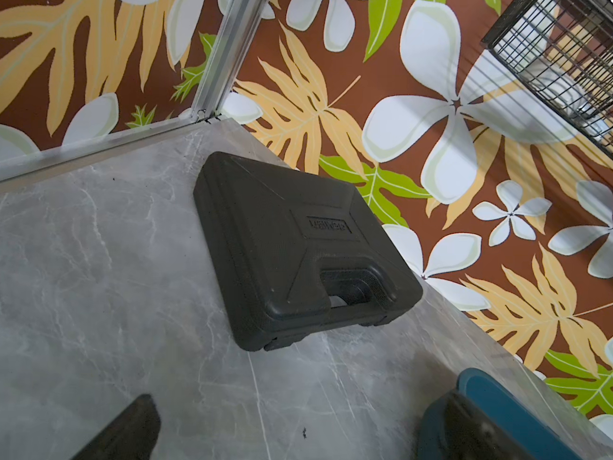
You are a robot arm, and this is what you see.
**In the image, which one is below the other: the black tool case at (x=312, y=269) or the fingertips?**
the fingertips

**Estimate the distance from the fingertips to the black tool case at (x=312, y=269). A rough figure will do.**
19 cm

